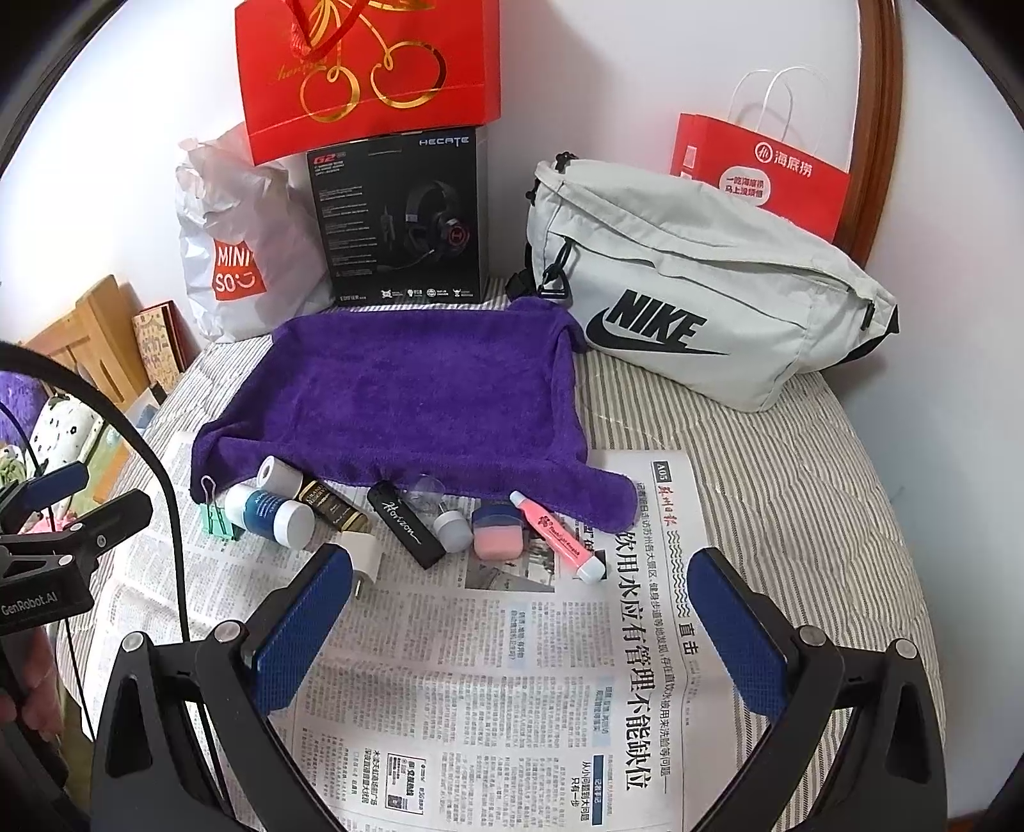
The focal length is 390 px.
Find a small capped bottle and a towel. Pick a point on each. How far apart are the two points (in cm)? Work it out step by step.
Small capped bottle: pixel (449, 527), depth ≈ 25.8 cm
Towel: pixel (409, 397), depth ≈ 36.7 cm
Offset across the image ≈ 11.5 cm
Depth offset = 36.7 - 25.8 = 10.9 cm
Total distance = √(offset across the image² + depth offset²) = √(11.5² + 10.9²) = 15.8 cm
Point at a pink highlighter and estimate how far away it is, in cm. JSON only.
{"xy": [557, 536], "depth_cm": 26.4}
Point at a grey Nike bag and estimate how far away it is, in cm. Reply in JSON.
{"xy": [697, 288], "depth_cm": 32.0}
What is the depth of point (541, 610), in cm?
24.0
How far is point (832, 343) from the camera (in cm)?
29.0
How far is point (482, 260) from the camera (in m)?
0.472
